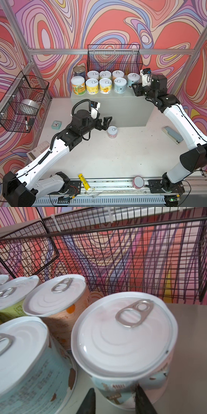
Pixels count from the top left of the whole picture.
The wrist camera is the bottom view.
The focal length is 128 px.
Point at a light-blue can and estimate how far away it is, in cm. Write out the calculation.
Position in the image: (126, 346)
Edges: (91, 378), (172, 314)
Apparent span = sqrt((172 - 91)**2 + (378 - 314)**2) = 103 px
Actual span ~ 6.6 cm
Depth = focal length * actual span / apparent span = 128 * 6.6 / 103 = 8.2 cm
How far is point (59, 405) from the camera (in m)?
0.119
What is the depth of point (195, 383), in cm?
11.3
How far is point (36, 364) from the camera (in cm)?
9.1
